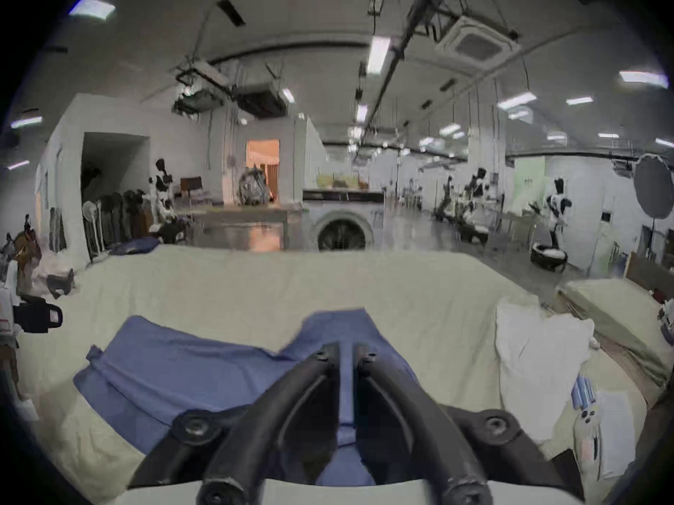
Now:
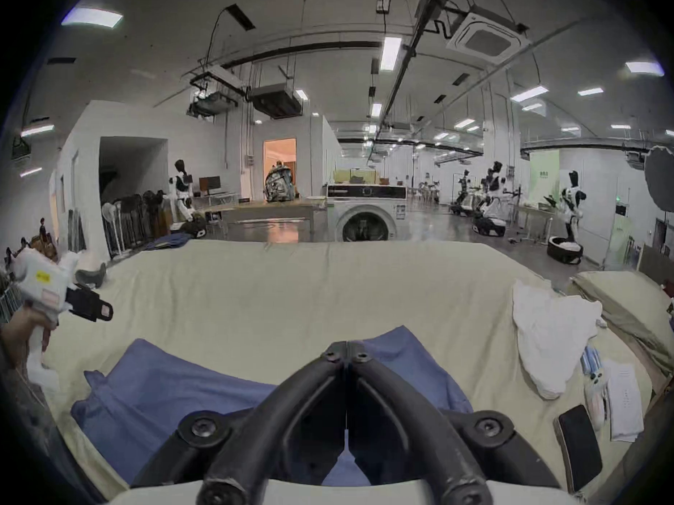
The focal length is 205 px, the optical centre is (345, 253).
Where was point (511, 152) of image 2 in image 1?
[495, 159]
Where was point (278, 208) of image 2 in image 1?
[252, 212]
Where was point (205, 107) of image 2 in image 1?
[190, 104]
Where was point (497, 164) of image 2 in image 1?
[481, 170]
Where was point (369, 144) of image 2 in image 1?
[354, 148]
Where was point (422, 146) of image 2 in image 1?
[407, 152]
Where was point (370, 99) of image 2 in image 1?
[356, 102]
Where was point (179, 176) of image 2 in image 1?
[160, 175]
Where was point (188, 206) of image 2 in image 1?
[167, 207]
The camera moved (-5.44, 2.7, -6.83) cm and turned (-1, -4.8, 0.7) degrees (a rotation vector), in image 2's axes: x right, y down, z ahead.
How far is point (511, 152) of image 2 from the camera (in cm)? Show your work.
Same point in image 1: (495, 159)
Lens distortion: too large to triangulate
Depth by eye ≈ 447.8 cm
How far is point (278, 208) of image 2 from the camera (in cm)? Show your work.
Same point in image 1: (252, 212)
Lens distortion: too large to triangulate
Depth by eye ≈ 130.5 cm
